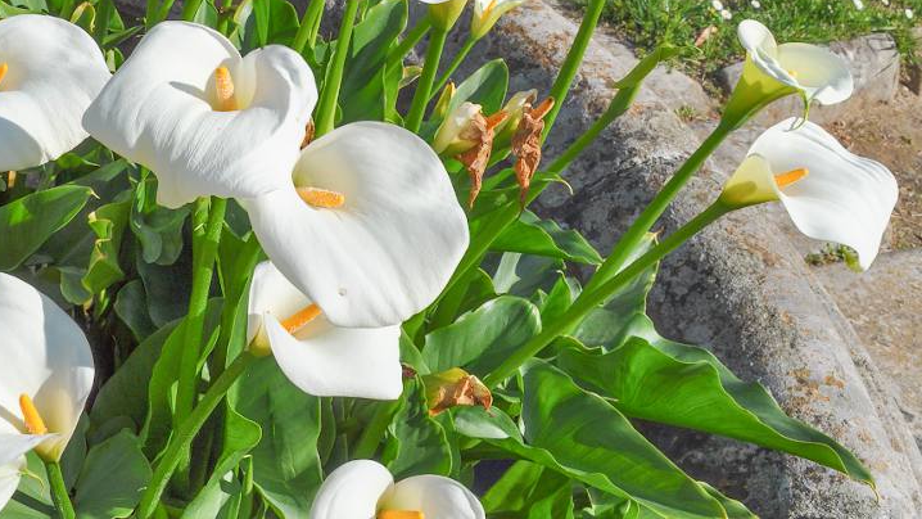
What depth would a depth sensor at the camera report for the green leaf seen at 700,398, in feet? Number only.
4.3

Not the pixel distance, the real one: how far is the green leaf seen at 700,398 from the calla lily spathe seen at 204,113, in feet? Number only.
1.3

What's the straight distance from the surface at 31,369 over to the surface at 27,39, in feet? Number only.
0.7

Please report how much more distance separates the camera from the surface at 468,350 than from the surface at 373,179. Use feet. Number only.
0.6

